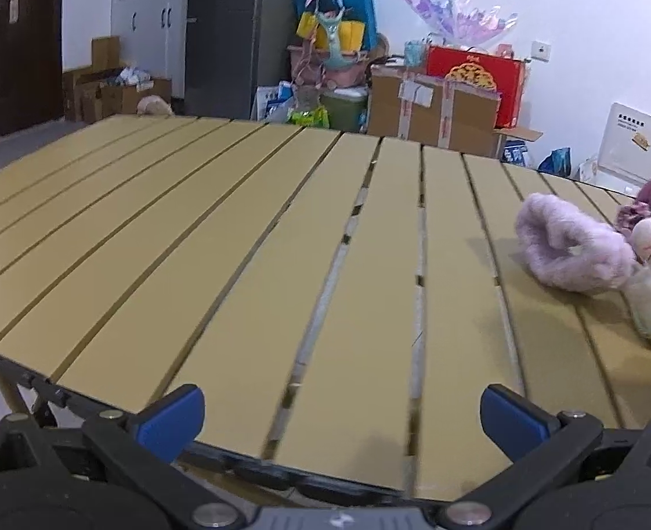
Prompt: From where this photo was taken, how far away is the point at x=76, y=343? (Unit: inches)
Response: 8.1 in

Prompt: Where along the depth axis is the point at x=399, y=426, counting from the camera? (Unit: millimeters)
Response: 182 mm

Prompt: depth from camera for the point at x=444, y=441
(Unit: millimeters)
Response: 175 mm

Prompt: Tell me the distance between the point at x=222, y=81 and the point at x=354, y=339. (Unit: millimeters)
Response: 2153 mm

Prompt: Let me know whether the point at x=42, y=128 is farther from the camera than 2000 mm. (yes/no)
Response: Yes

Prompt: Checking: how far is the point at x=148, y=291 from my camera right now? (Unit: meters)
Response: 0.252 m

